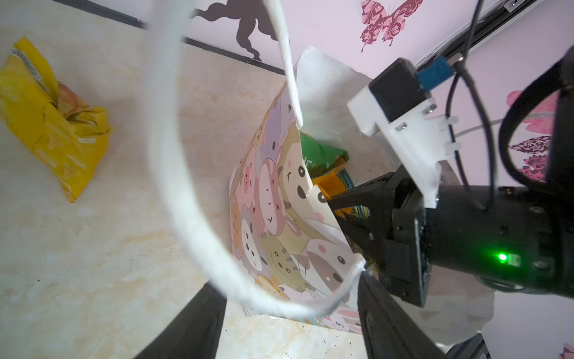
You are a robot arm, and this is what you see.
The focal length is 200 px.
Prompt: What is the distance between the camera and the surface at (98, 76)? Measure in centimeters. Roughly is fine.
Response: The surface at (98, 76) sits about 31 cm away.

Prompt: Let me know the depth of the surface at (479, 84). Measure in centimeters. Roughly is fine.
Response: It's roughly 59 cm from the lens.

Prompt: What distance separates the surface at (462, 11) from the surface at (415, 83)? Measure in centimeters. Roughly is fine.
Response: They're about 68 cm apart.

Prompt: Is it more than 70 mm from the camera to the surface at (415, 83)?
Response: yes

